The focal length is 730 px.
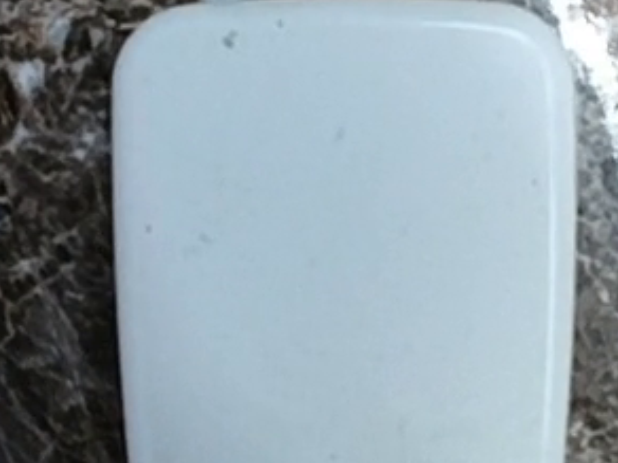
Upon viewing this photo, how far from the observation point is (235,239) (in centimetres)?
7.9

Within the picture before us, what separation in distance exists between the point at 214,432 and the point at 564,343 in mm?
41

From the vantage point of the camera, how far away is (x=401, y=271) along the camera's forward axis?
0.257 ft

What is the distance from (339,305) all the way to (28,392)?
0.169 ft

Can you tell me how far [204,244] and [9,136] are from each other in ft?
0.126

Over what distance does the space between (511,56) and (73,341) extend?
70 millimetres

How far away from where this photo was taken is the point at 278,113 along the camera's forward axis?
77 millimetres

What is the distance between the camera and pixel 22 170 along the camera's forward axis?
0.097m

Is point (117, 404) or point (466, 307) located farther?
point (117, 404)

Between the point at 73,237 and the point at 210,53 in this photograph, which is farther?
the point at 73,237

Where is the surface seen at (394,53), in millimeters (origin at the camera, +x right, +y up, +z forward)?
(9, 19, 77)

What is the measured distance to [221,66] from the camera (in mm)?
77

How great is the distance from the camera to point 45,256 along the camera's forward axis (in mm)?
98

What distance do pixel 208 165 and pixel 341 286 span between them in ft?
0.064

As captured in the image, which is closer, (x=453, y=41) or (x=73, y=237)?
(x=453, y=41)

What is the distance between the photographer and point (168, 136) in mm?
78

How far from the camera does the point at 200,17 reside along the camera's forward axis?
77 millimetres

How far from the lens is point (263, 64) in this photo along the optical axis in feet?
0.252

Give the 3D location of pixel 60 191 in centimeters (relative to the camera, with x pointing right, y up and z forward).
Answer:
(-3.5, 0.5, 9.7)

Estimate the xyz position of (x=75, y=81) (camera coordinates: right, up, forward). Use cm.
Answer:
(-3.3, 2.0, 9.5)

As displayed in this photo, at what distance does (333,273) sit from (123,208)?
0.080ft
